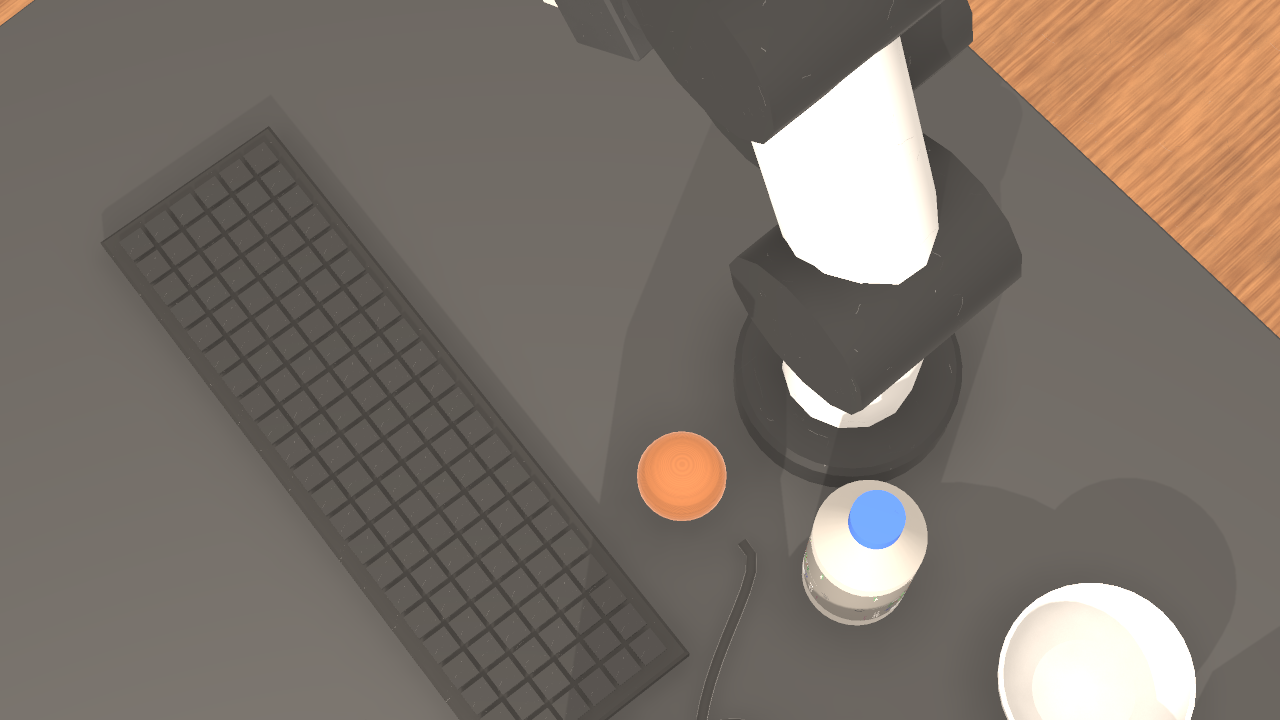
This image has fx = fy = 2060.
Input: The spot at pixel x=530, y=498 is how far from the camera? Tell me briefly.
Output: I'd estimate 1.24 m.
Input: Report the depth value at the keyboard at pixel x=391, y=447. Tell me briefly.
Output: About 1.26 m.
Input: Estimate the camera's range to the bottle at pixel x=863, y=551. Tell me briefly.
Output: Roughly 1.12 m from the viewpoint.
